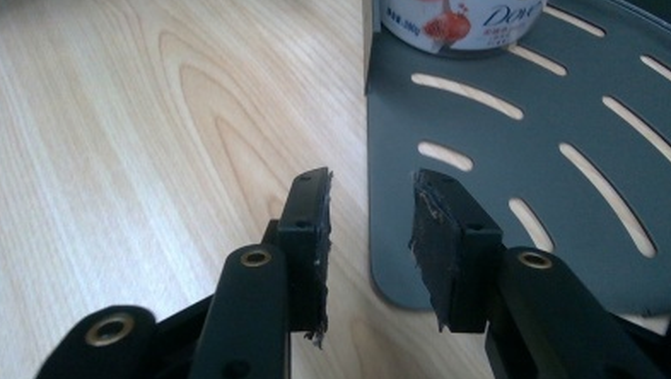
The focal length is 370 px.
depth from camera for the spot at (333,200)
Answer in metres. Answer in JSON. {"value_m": 0.157}
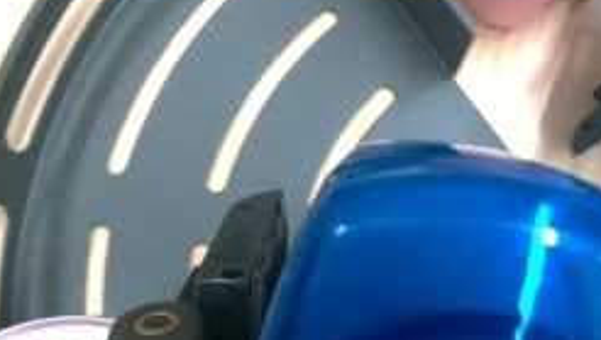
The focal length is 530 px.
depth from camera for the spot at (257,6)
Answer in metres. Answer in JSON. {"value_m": 0.226}
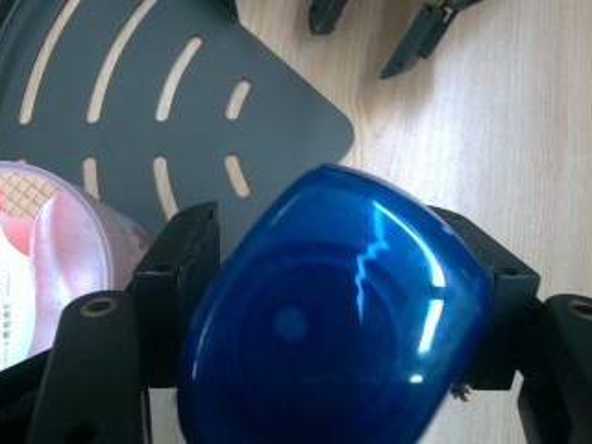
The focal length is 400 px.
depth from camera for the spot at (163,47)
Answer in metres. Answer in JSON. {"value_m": 0.235}
